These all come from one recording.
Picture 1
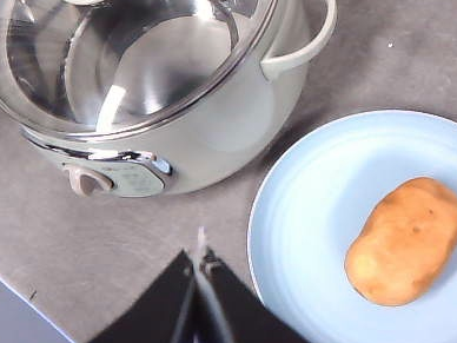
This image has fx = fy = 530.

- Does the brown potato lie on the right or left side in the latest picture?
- Right
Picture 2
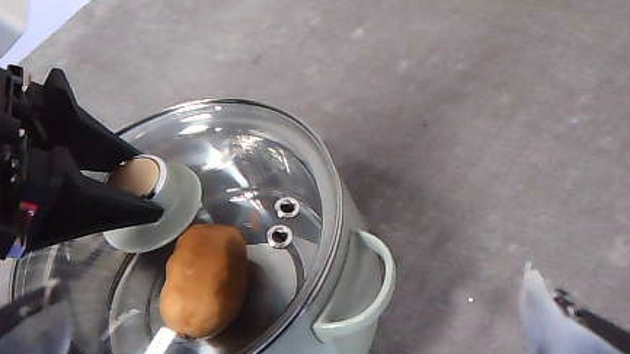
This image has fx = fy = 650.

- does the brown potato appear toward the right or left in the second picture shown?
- Left
